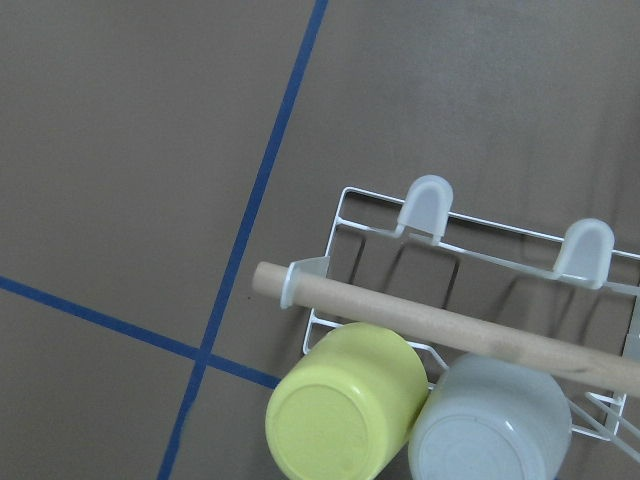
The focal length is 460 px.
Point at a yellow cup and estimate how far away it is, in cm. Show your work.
Position in the image: (345, 410)
Edges: (297, 363), (395, 454)
Apparent size = sqrt((395 - 297)**2 + (454 - 363)**2) = 134 px
Physical size ~ 5.9 cm
Distance from the camera = focal length * physical size / apparent size = 460 * 5.9 / 134 = 20.3 cm
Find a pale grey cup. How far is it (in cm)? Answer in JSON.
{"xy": [490, 425], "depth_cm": 19.5}
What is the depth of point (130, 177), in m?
0.383
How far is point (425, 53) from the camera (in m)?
0.360
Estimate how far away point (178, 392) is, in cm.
37.2
